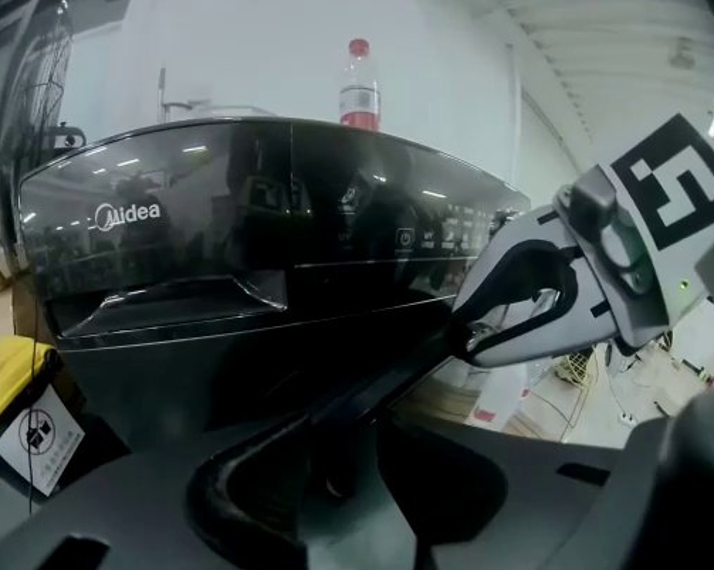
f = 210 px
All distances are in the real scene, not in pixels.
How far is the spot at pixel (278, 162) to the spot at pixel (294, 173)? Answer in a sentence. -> Between the spot at pixel (278, 162) and the spot at pixel (294, 173), the distance is 0.012 m.
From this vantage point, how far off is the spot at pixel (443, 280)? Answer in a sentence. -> The estimated depth of the spot at pixel (443, 280) from the camera is 0.212 m.
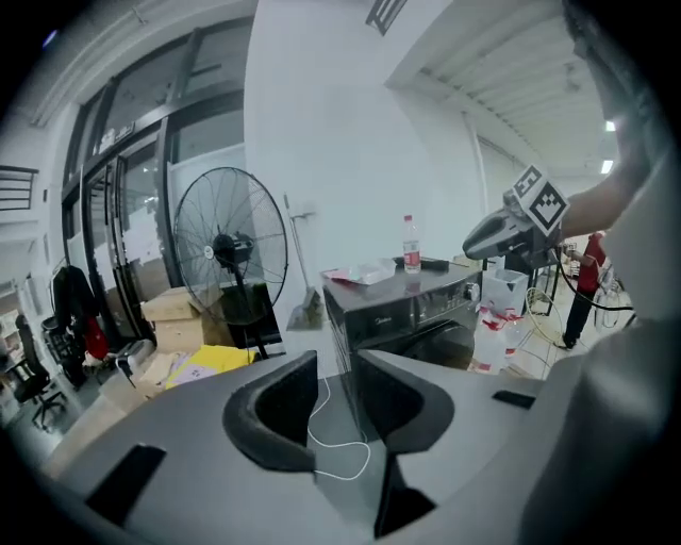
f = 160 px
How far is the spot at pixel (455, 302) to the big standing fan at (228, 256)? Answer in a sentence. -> Between the spot at pixel (455, 302) and the big standing fan at (228, 256), the distance is 1.002 m.
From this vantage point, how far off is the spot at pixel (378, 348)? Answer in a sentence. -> The estimated depth of the spot at pixel (378, 348) from the camera is 0.450 m.
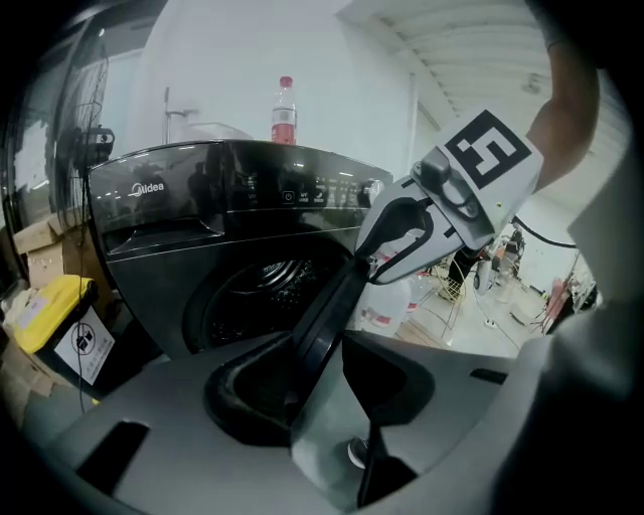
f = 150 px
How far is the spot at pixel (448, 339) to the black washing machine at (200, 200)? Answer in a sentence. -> Between the spot at pixel (448, 339) and the black washing machine at (200, 200), the distance is 1.865 m.
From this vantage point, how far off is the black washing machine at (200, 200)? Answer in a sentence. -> The estimated depth of the black washing machine at (200, 200) from the camera is 0.160 m.
